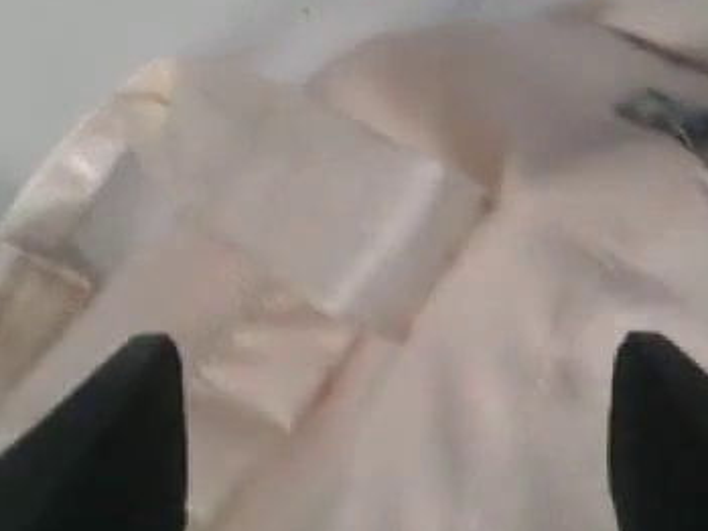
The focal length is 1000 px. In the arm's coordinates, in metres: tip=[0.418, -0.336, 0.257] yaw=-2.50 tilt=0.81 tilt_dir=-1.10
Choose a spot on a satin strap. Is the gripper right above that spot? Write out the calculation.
Satin strap: pixel (266, 205)
Going straight down, the gripper lands at: (290, 506)
Gap right in the picture: about -0.010 m
Gap up in the picture: about 0.075 m
Picture right, in the arm's axes = (cos(yaw), sin(yaw)) = (cos(-2.50), sin(-2.50)) = (-0.801, -0.598)
Picture up, in the arm's axes = (-sin(yaw), cos(yaw)) = (0.598, -0.801)
Move = gap right * picture right + gap up * picture up = -0.010 * (-0.801, -0.598) + 0.075 * (0.598, -0.801) = (0.053, -0.054) m
New position = tip + move = (0.418, -0.336) + (0.053, -0.054) = (0.471, -0.390) m
Distance to move = sqrt(0.053^2 + (-0.054)^2) = 0.076 m
Lined up (within 0.02 m)? 0.076 >= 0.02, so no
